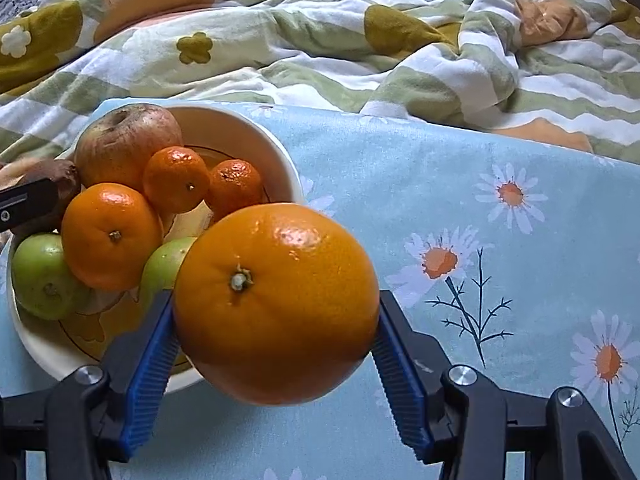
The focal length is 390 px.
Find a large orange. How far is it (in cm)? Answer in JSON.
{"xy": [276, 295], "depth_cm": 8.7}
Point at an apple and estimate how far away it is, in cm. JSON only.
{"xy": [47, 289], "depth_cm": 19.2}
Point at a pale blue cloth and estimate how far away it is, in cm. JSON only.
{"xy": [414, 189], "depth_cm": 24.3}
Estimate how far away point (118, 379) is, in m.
0.07
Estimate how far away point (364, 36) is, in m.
0.60
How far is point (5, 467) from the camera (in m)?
0.05
